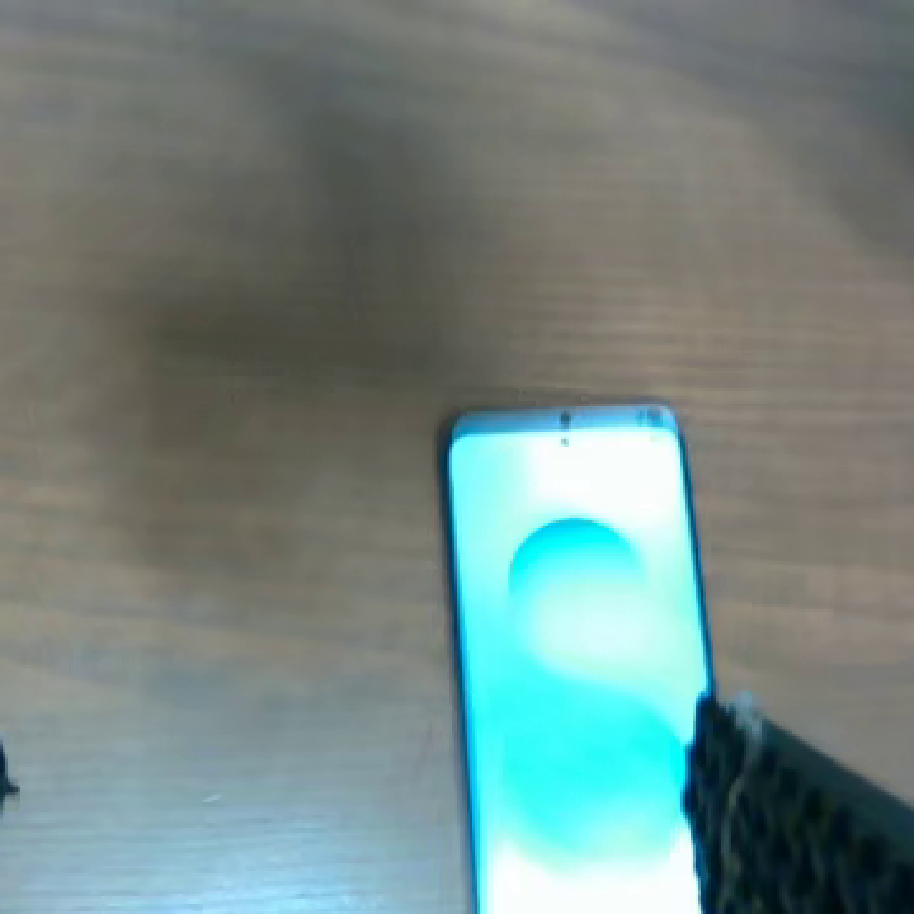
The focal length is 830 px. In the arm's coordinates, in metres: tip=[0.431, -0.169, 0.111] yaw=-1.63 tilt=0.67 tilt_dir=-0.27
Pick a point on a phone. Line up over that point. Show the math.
Phone: at (580, 608)
Where the gripper would land: (269, 678)
Offset right in the image ~ 0.081 m
Offset up in the image ~ 0.019 m
Image right, in the arm's axes = (cos(yaw), sin(yaw)) = (cos(-1.63), sin(-1.63)) = (-0.059, -0.998)
Image up, in the arm's axes = (-sin(yaw), cos(yaw)) = (0.998, -0.059)
Move = offset right * image right + offset up * image up = 0.081 * (-0.059, -0.998) + 0.019 * (0.998, -0.059) = (0.014, -0.082) m
New position = tip + move = (0.431, -0.169) + (0.014, -0.082) = (0.445, -0.251) m
Length of the move = sqrt(0.014**2 + (-0.082)**2) = 0.083 m
Lined up to begin with (within 0.02 m)? 0.083 >= 0.02, so no
